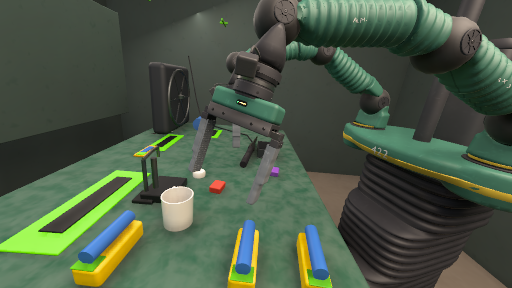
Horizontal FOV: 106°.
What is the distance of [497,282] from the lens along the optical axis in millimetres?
1314

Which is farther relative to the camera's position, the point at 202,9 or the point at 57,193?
the point at 202,9

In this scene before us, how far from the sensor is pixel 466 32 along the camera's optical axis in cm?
30.2

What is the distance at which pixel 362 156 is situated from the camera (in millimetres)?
2658

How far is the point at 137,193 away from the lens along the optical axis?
60.8 cm

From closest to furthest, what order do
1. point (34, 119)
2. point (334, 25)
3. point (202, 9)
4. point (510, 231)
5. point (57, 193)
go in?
point (334, 25) < point (57, 193) < point (34, 119) < point (510, 231) < point (202, 9)

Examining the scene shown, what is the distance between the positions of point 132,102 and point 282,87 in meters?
1.90

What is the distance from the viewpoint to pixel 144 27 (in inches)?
85.68

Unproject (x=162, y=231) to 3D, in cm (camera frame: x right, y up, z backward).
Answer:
(-23.0, -21.5, -47.3)

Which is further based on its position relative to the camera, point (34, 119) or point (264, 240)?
point (34, 119)

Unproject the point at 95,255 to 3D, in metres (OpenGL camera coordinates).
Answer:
(-0.277, -0.192, -0.332)

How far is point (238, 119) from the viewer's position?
11.36 inches

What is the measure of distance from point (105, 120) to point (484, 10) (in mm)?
3757

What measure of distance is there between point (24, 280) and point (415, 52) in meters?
0.79

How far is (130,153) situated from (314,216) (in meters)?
0.84

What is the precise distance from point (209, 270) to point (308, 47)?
686mm

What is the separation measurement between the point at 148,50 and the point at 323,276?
2.70m

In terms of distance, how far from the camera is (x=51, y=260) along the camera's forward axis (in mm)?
378

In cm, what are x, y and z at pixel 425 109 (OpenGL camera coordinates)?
(55.2, 11.2, -62.6)

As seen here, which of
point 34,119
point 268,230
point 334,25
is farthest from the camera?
point 34,119

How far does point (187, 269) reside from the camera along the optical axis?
1.268ft

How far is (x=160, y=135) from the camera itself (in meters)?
1.18

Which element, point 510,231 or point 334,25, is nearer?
point 334,25
